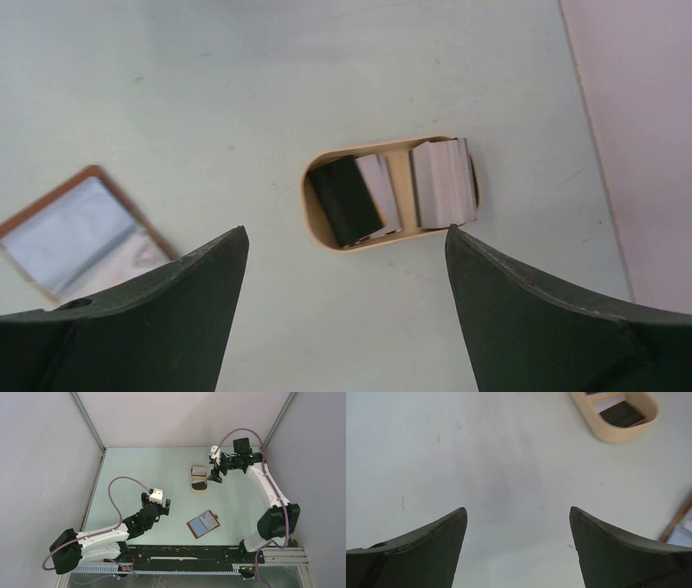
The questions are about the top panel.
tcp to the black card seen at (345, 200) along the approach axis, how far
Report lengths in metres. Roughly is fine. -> About 0.15m along the axis.
